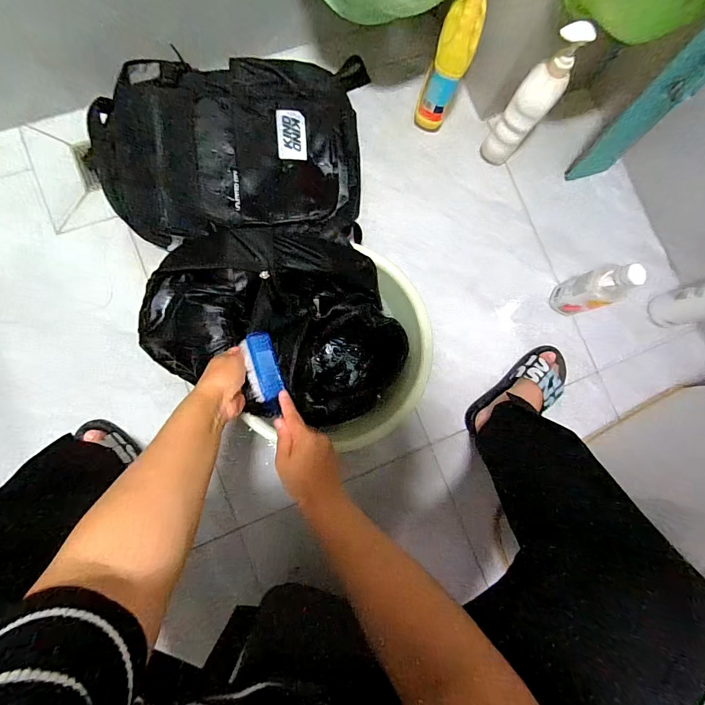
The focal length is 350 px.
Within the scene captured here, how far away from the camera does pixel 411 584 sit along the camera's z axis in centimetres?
32.6

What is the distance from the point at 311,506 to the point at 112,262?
0.66 m

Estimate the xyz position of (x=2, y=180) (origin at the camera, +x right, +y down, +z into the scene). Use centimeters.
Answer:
(-72.7, -35.8, 73.7)

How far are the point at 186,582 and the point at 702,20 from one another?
124.3cm

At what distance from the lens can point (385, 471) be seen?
2.432 feet

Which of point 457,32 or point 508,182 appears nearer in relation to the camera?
point 457,32

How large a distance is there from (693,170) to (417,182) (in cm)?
59.9

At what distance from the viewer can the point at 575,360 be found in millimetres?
787

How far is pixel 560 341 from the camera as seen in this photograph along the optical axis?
2.602 ft

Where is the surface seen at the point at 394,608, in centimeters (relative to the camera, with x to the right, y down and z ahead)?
(3.8, 23.1, 32.0)

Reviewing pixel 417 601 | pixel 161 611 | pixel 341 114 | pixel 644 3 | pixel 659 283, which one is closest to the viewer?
pixel 161 611

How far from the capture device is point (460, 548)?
69.5 cm

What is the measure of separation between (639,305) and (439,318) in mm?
480

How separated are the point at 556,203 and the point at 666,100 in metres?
0.26

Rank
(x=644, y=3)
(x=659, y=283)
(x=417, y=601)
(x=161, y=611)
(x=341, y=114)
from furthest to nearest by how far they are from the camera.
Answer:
(x=659, y=283) → (x=341, y=114) → (x=644, y=3) → (x=417, y=601) → (x=161, y=611)

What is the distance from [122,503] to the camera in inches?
12.02

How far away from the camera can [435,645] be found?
0.959 feet

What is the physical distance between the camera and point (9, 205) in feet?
2.42

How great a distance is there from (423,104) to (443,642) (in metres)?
0.88

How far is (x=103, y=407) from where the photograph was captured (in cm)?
70.9

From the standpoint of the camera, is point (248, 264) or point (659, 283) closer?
point (248, 264)

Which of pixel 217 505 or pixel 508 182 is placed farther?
pixel 508 182

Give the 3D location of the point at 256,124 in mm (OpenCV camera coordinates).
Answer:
(-186, -443, 688)
